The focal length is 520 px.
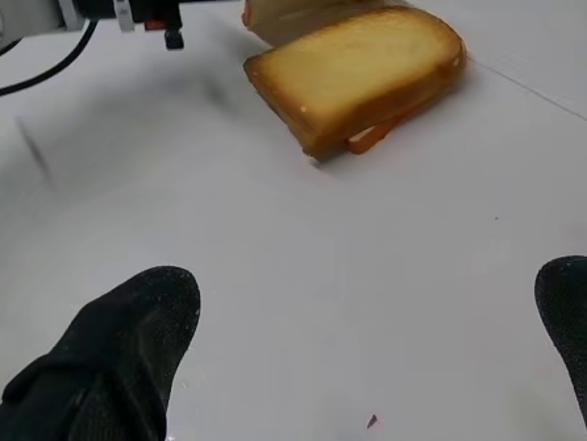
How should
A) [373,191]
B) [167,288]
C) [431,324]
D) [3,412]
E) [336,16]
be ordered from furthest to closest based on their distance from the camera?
[336,16], [373,191], [431,324], [167,288], [3,412]

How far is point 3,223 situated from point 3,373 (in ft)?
0.387

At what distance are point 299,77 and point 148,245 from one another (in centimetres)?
14.6

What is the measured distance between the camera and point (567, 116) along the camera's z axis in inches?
12.62

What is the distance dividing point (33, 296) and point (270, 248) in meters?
0.141

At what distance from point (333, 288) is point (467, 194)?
0.097 m

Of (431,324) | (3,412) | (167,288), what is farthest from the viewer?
(431,324)

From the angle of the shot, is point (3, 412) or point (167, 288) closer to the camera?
point (3, 412)

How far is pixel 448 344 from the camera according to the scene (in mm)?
234

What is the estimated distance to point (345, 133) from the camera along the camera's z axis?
323 millimetres

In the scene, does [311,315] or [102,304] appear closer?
[102,304]

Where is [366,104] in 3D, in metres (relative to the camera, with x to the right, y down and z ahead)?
(0.045, -0.071, 0.322)

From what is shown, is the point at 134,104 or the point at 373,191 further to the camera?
the point at 134,104

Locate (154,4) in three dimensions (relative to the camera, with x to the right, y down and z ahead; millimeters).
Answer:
(-91, -142, 350)

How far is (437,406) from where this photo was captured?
0.217 metres

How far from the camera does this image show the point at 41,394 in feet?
0.207

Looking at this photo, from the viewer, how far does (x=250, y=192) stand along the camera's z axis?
0.327 meters

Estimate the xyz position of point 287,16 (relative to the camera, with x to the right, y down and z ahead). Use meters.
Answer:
(-0.004, -0.159, 0.411)

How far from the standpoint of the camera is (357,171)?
32.2cm

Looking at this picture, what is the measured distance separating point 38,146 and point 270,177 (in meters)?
0.193

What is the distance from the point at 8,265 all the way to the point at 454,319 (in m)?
0.267

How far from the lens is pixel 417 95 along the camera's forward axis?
33.5 centimetres

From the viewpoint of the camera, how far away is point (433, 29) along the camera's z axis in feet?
1.173
